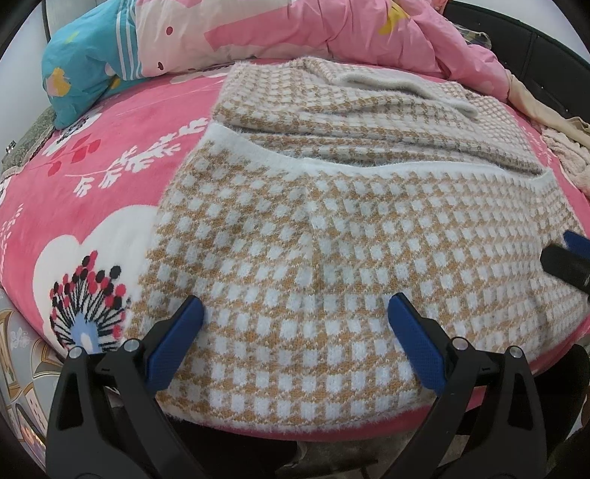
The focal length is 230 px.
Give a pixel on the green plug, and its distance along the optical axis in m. Not in this picture
how far away is the large tan-and-white checked knit garment @ (332,228) from the camera in this shot
Answer in m. Just the number. 0.120
